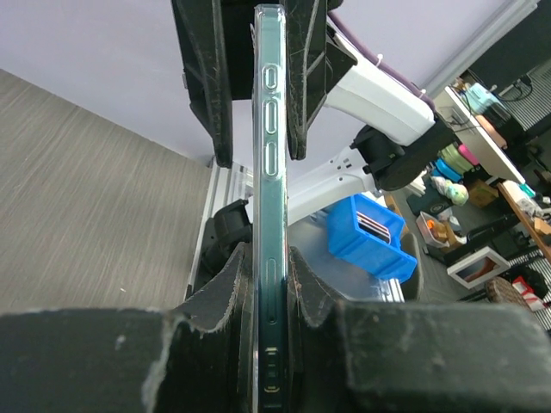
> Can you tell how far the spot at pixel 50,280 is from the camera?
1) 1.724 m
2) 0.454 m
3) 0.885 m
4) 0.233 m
2
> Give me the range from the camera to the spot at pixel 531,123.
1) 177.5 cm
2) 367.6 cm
2
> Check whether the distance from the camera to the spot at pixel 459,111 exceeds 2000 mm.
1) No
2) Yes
1
